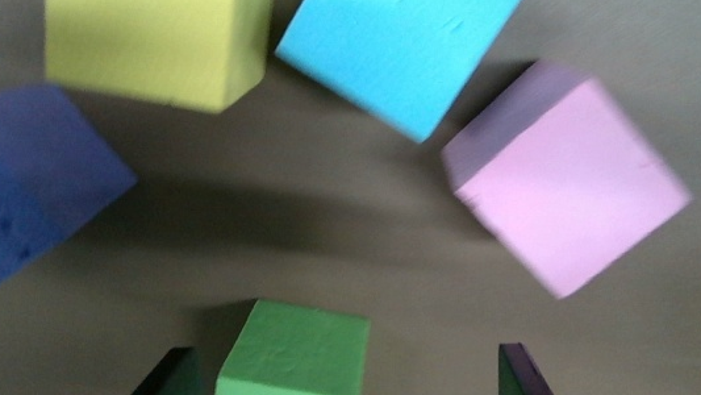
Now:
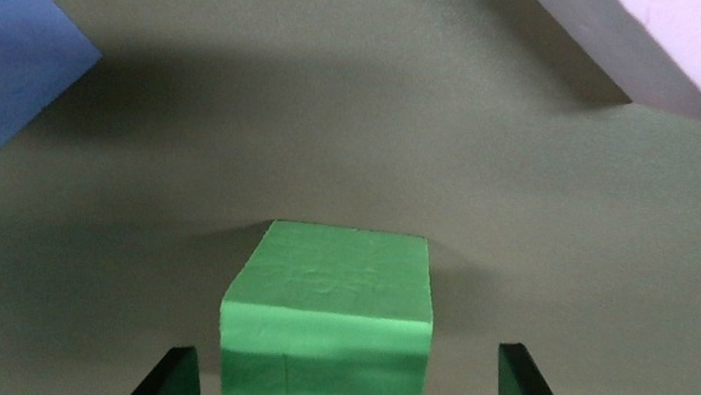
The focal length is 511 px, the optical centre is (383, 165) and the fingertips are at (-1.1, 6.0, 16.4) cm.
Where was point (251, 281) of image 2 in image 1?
[239, 359]
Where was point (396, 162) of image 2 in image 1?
[348, 264]
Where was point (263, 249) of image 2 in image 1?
[249, 329]
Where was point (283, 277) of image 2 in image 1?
[261, 355]
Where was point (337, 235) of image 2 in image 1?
[302, 315]
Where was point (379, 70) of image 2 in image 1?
[340, 202]
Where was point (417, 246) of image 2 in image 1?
[359, 328]
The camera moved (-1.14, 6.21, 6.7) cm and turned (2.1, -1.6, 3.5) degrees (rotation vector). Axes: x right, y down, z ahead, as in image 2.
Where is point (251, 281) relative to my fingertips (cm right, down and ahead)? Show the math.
In image 1: (239, 359)
Lens distortion: small
With the camera's turn undone = (239, 359) rotated by (-2.1, 1.6, -3.5) degrees = (265, 387)
Shift in y = 387 - 281 = 106 px
Pixels from centre = 387 - 165 = 222 px
Depth = (focal length * move down - pixels from centre * move ahead) / shift = (511 * 6.21 - 222 * 6.7) / 106 = (3173.31 - 1487.4) / 106 = 1685.91 / 106 = 15.9 cm
Right of the camera = (x - centre x) * depth / focal length = (251 - 383) * 15.9 / 511 = -4.1 cm
Down from the camera = (y - centre y) * depth / focal length = (281 - 165) * 15.9 / 511 = 3.6 cm
From the fingertips = (right, down, depth) - fingertips = (-4.1, 3.6, 15.9) - (-1.1, 6.0, 16.4) = (-3.0, -2.4, -0.5) cm
Between the fingers? no
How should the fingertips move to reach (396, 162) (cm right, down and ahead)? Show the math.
In image 1: (348, 264)
Lens distortion: small
With the camera's turn undone = (348, 264) rotated by (-2.1, 1.6, -3.5) degrees = (369, 285)
Shift in y = 285 - 162 = 123 px
Pixels from centre = 285 - 165 = 120 px
Depth = (focal length * move down - pixels from centre * move ahead) / shift = (511 * 6.21 - 120 * 6.7) / 123 = (3173.31 - 804) / 123 = 2369.31 / 123 = 19.3 cm
Right of the camera = (x - centre x) * depth / focal length = (396 - 383) * 19.3 / 511 = 0.5 cm
Down from the camera = (y - centre y) * depth / focal length = (162 - 165) * 19.3 / 511 = -0.1 cm
From the fingertips = (right, down, depth) - fingertips = (0.5, -0.1, 19.3) - (-1.1, 6.0, 16.4) = (1.6, -6.1, 2.9) cm
Between the fingers? no
